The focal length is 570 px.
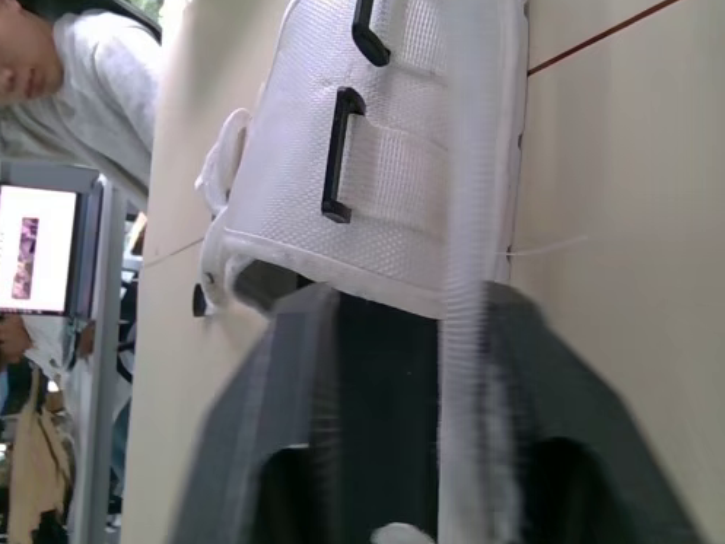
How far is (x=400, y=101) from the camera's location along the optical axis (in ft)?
0.540

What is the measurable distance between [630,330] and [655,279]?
0.013 m

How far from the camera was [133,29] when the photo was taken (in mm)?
879

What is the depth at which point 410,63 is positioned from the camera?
16.6cm

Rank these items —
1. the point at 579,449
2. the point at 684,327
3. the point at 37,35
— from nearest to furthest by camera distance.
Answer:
the point at 579,449
the point at 684,327
the point at 37,35

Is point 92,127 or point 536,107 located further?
point 92,127

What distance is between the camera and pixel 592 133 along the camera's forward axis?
143mm

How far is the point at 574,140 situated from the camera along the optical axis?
0.149m

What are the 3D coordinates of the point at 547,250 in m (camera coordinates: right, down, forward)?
(0.049, -0.006, 0.151)

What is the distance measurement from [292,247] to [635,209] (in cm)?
9.3

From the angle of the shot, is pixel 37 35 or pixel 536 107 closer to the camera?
pixel 536 107

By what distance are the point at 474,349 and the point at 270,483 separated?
6.7cm

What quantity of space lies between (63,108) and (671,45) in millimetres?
998

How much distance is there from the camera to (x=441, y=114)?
160 millimetres

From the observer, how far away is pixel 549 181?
15.4cm

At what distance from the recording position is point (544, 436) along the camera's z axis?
0.067m

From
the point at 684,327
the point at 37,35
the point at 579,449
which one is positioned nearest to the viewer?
the point at 579,449

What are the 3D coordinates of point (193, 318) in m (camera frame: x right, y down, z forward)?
(-0.144, 0.040, 0.483)

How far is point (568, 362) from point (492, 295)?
0.075 ft

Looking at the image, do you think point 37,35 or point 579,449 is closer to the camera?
point 579,449

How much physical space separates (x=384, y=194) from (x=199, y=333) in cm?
34.2

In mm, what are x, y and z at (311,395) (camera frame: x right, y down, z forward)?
(-6, 15, 69)

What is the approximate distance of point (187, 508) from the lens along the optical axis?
63mm
